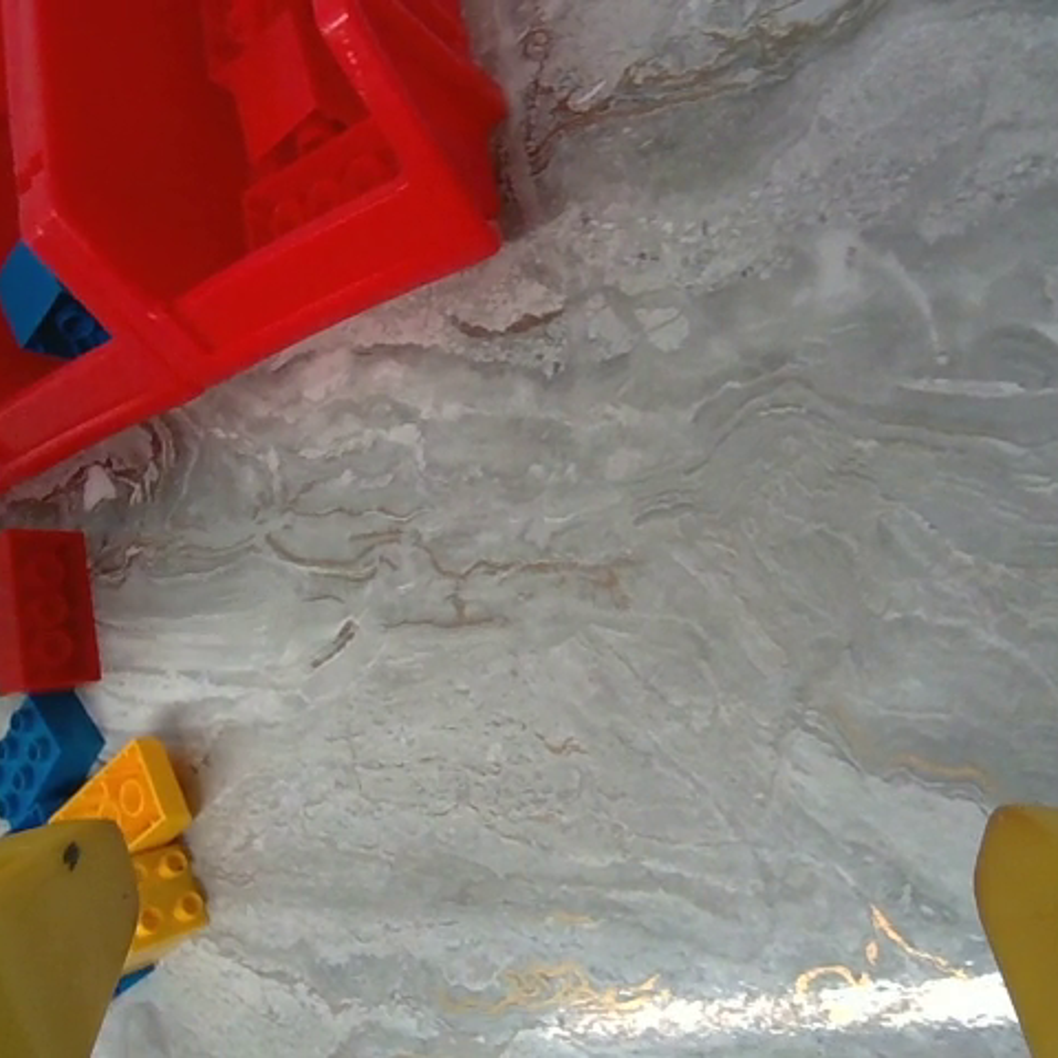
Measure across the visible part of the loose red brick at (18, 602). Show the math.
Real size: about 6.5 cm
Endpoints: (12, 529), (26, 694)
Size in the image = sqrt((26 - 12)^2 + (694 - 529)^2) = 166 px
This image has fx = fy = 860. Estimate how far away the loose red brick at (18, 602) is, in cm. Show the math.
Depth = focal length * real size / size in the image = 860 * 6.5 / 166 = 33.7 cm
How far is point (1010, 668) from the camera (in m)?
0.188
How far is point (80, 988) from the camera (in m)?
0.084
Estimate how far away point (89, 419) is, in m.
0.306
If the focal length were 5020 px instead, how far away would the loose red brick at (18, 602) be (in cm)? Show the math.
Depth = focal length * real size / size in the image = 5020 * 6.5 / 166 = 196.6 cm
